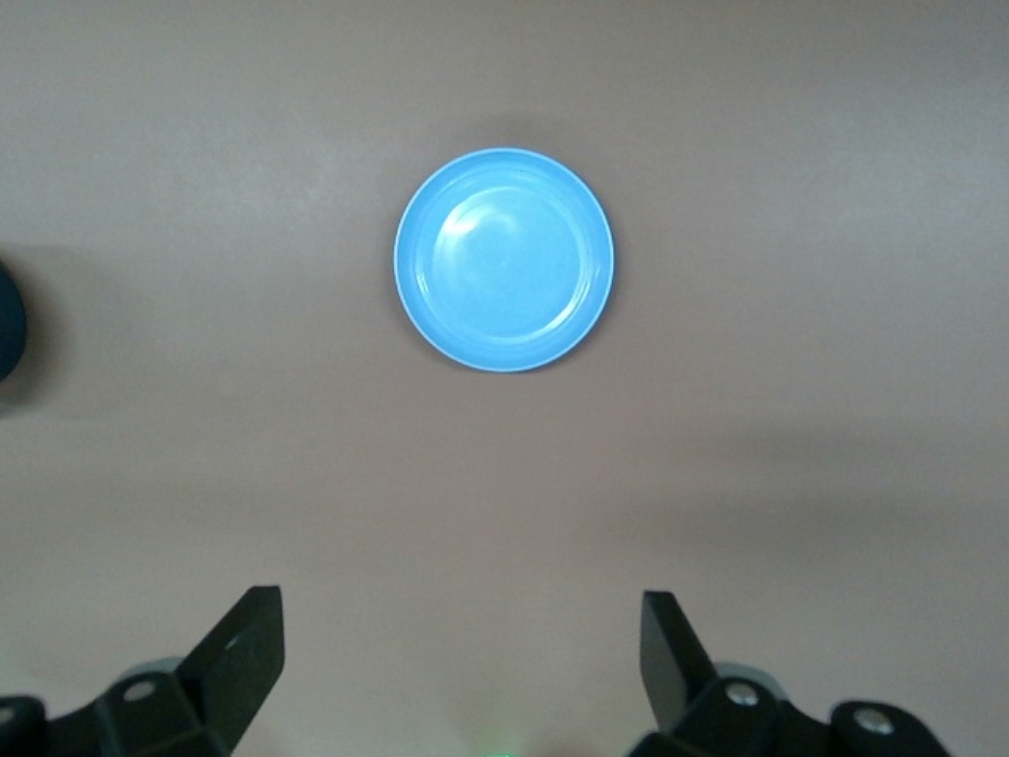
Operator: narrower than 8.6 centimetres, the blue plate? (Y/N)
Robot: N
